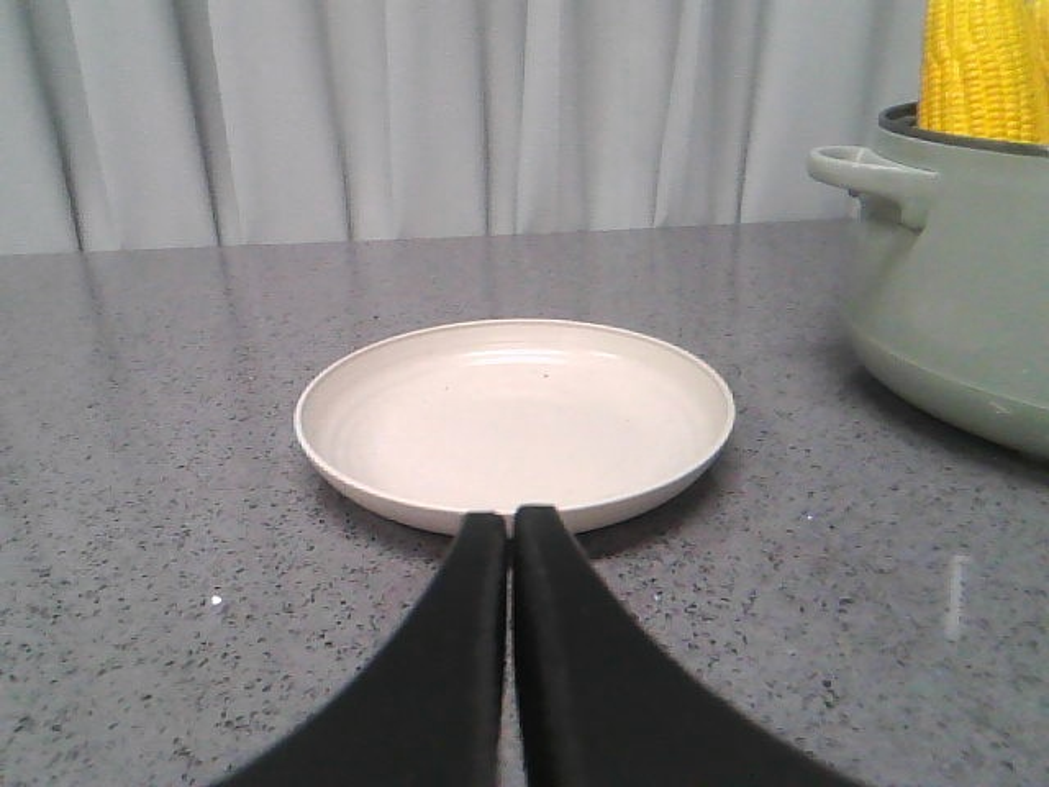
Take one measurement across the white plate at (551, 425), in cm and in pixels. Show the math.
Real size ≈ 18.6 cm
Endpoints: (295, 428), (731, 423)
Size in the image = √((731 - 295)² + (428 - 423)²) = 436 px
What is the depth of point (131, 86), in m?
0.688
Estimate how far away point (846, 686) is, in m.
0.244
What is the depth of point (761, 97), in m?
0.739
